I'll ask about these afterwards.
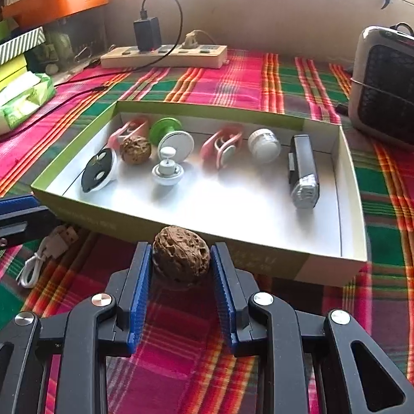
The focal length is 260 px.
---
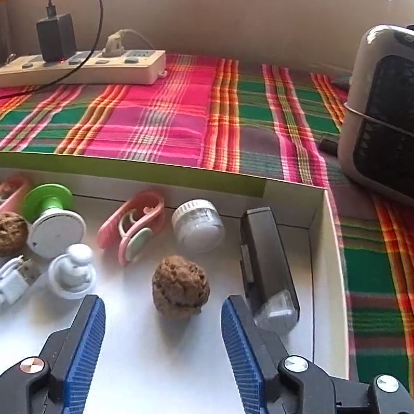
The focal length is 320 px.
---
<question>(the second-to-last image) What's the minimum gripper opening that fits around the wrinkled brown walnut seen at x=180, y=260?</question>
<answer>about 2.6 centimeters</answer>
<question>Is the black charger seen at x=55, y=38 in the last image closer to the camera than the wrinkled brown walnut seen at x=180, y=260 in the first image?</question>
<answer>no</answer>
